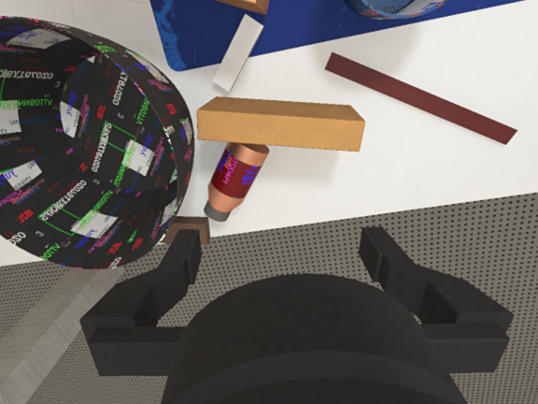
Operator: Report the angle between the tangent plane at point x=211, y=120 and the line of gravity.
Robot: About 90 degrees
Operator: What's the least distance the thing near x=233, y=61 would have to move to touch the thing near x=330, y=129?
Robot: About 0.3 inches
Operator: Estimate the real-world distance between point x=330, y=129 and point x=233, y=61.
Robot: About 4.7 inches
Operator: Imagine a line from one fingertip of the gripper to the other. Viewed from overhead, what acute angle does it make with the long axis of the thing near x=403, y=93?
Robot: About 21 degrees
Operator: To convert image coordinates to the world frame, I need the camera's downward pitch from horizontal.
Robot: About 63 degrees
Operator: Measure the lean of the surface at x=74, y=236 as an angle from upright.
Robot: About 8 degrees
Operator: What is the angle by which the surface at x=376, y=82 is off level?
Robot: About 0 degrees
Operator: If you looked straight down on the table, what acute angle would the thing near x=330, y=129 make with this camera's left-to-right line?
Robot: About 4 degrees
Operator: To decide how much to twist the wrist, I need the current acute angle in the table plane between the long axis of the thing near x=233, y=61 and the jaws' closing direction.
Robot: About 58 degrees
